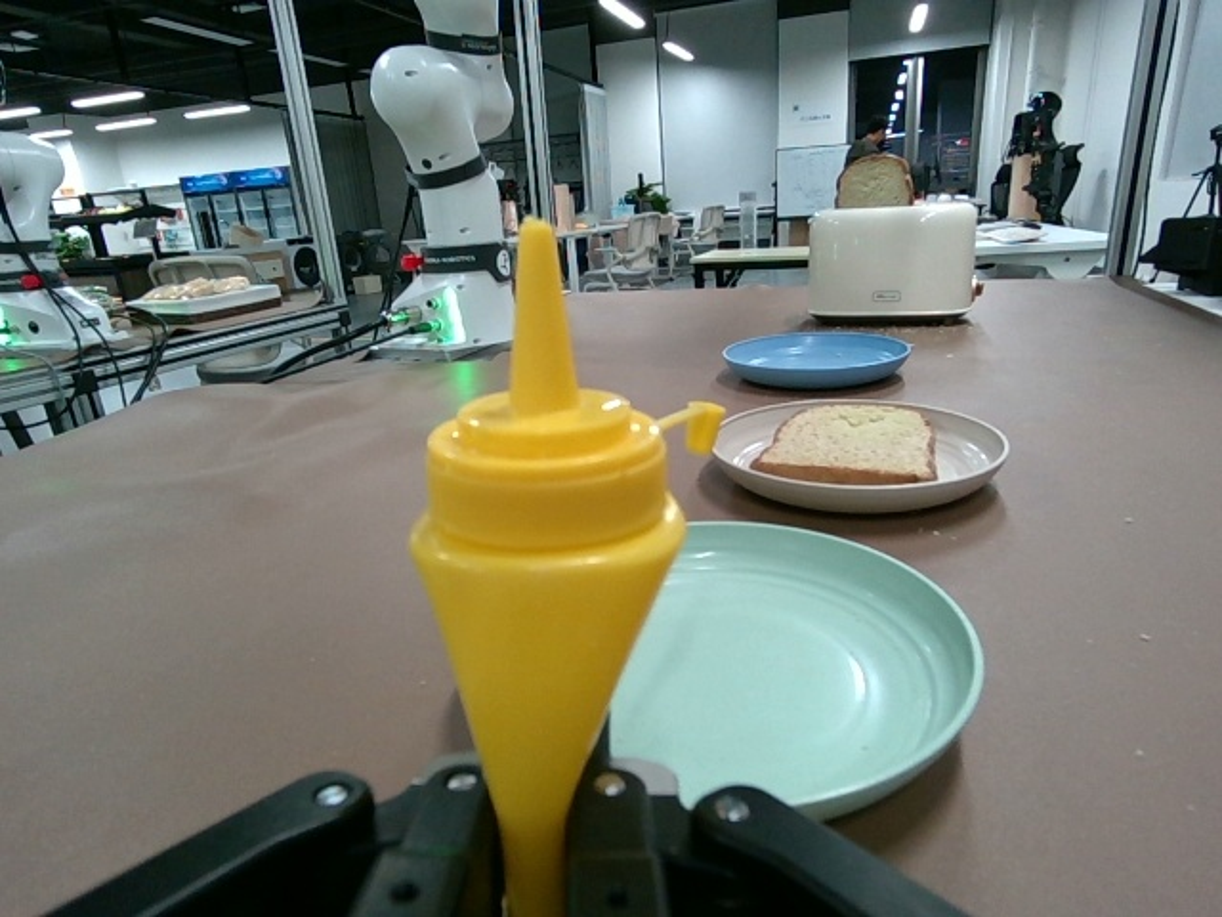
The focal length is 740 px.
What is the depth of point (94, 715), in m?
0.31
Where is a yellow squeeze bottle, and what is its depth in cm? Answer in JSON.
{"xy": [548, 533], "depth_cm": 9.9}
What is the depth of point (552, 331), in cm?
10.7
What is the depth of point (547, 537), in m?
0.10
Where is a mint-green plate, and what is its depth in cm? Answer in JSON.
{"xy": [804, 669], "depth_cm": 29.9}
